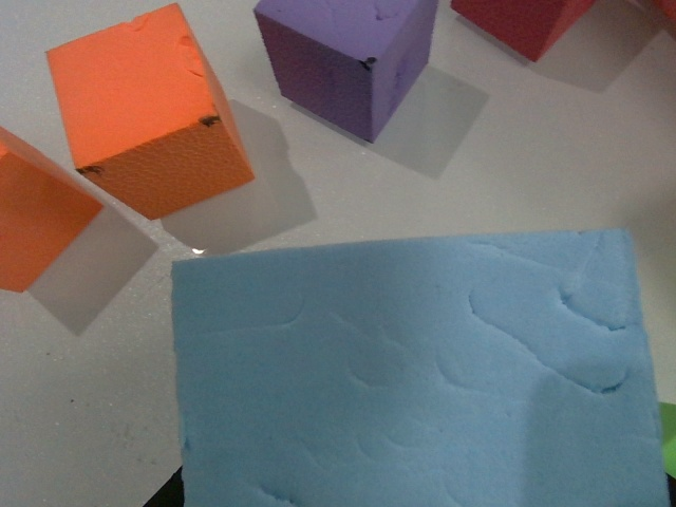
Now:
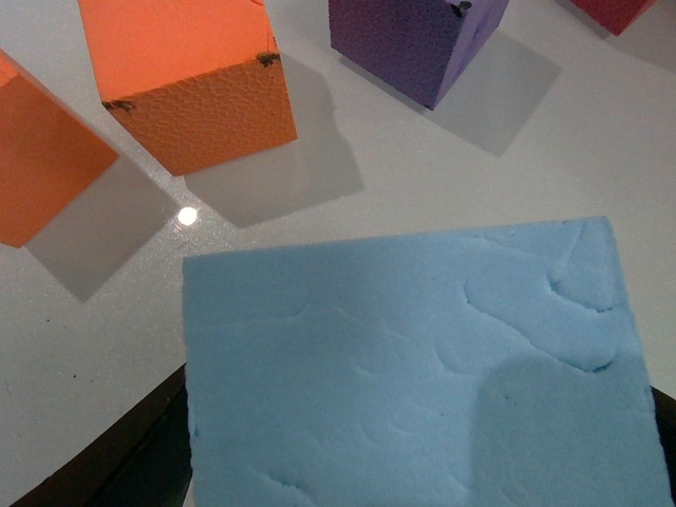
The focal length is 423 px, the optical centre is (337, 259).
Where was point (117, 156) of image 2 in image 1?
[102, 207]
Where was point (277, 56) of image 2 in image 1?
[216, 117]
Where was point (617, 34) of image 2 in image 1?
[535, 61]
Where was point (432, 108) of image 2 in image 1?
[372, 141]
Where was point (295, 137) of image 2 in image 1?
[252, 178]
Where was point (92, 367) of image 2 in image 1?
[87, 392]
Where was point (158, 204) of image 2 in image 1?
[139, 245]
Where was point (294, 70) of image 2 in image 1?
[251, 117]
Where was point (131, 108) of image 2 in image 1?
[101, 170]
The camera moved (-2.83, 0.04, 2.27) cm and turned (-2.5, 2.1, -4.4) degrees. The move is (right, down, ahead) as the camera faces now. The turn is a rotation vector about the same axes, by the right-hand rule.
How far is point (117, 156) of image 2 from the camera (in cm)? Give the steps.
In image 1: (102, 207)
Lens distortion: small
Without the rotation = (102, 207) rotated by (2.5, -2.1, 4.4) degrees = (85, 168)
Disparity in x = 85 - 117 = -32 px
Pixels from centre = 85 - 337 = -252 px
Depth = (focal length · move right - pixels from centre · move ahead) / disparity = (423 · (-2.83) - (-252) · 2.27) / (-32) = (-1197.09 - (-572.04)) / (-32) = -625.05 / (-32) = 19.5 cm
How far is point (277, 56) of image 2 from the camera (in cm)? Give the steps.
In image 1: (216, 117)
Lens distortion: small
Without the rotation = (216, 117) rotated by (2.5, -2.1, 4.4) degrees = (209, 85)
Disparity in x = 209 - 277 = -68 px
Pixels from centre = 209 - 337 = -128 px
Depth = (focal length · move right - pixels from centre · move ahead) / disparity = (423 · (-2.83) - (-128) · 2.27) / (-68) = (-1197.09 - (-290.56)) / (-68) = -906.53 / (-68) = 13.3 cm
